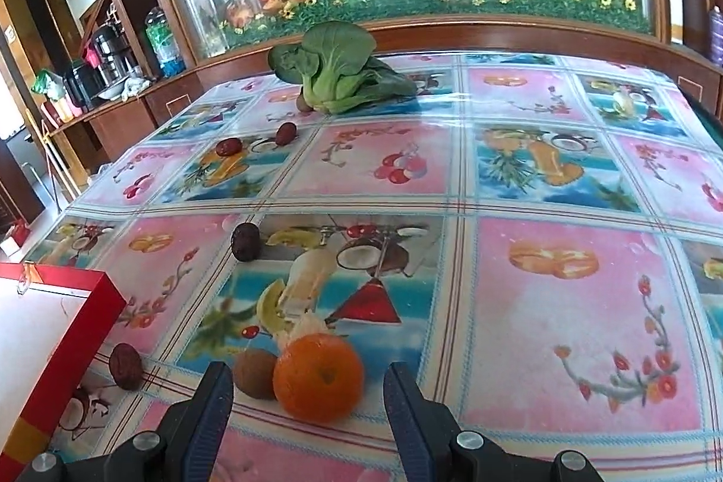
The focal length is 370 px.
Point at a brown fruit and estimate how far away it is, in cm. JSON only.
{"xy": [253, 365], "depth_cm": 15.1}
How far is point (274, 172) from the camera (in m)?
0.307
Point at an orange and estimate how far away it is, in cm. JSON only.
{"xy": [319, 372], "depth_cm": 12.9}
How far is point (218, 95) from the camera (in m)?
0.563
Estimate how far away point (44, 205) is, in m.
2.912
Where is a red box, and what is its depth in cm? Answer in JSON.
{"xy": [19, 335], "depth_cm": 23.4}
